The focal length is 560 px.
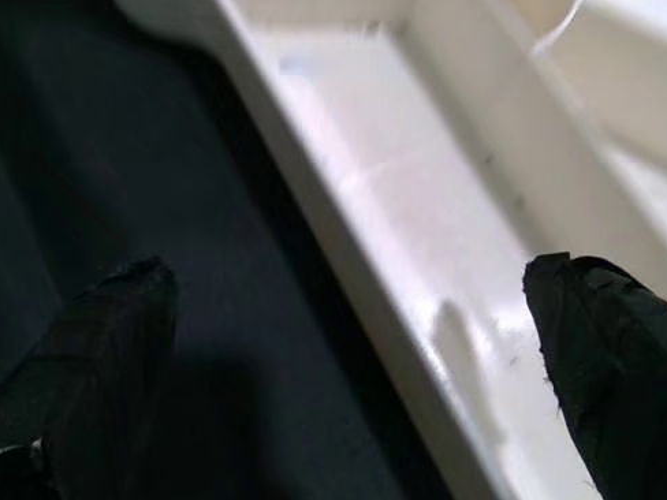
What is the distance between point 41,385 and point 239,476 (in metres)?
0.092

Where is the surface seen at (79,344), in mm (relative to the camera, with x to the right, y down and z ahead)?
(-33, 12, 71)

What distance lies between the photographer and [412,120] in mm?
186

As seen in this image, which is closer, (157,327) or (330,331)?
(157,327)

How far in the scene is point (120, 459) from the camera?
0.078 meters

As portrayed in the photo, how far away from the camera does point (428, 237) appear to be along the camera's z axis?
175 mm

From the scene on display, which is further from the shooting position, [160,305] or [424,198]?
[424,198]

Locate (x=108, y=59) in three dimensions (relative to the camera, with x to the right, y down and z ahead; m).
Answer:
(-0.076, -0.064, 0.178)

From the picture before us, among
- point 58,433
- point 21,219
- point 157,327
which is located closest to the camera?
point 58,433

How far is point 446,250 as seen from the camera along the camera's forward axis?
0.174 meters

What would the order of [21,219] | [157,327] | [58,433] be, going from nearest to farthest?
[58,433] → [157,327] → [21,219]

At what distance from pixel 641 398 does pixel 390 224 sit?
106 millimetres

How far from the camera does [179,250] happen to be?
163mm

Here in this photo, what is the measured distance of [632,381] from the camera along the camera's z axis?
3.00 inches

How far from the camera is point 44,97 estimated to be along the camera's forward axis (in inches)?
6.73

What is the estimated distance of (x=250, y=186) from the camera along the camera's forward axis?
17.4 cm

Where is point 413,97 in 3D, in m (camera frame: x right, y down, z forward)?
(0.027, -0.052, 0.188)

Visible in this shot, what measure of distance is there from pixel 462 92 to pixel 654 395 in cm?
13.5

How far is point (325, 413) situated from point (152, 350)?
7.8 cm

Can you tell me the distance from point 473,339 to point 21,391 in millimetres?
127

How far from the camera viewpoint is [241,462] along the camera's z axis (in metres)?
0.147

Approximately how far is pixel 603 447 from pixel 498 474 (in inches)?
2.14
